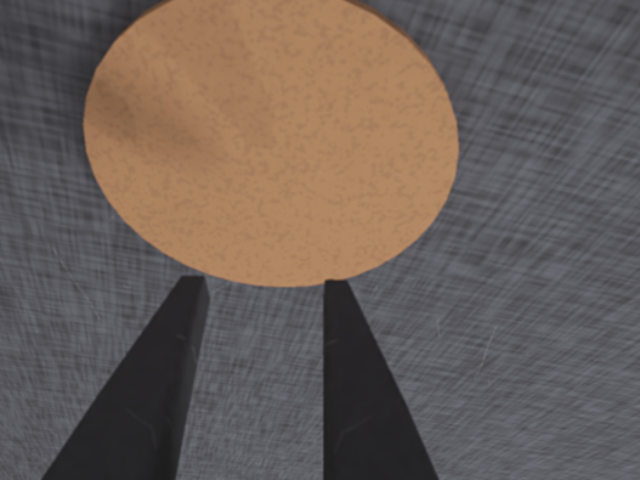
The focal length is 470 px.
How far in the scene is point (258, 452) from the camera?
29.7 centimetres

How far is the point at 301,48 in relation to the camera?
103 millimetres

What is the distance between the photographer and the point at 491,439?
27.5 cm

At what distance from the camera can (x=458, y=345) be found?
0.661 feet

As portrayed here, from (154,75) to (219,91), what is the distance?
0.01 m

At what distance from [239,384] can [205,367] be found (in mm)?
21

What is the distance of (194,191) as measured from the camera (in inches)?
5.28

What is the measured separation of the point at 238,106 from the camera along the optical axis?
0.374 feet

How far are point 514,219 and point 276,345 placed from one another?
110mm

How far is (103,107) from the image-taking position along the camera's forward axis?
0.375ft

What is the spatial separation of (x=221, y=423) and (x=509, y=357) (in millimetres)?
157

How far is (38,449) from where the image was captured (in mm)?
299

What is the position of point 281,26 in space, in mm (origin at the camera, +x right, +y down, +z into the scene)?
(-8, -46, 100)

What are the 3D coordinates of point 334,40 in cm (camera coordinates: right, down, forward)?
(0.3, -4.3, 10.2)
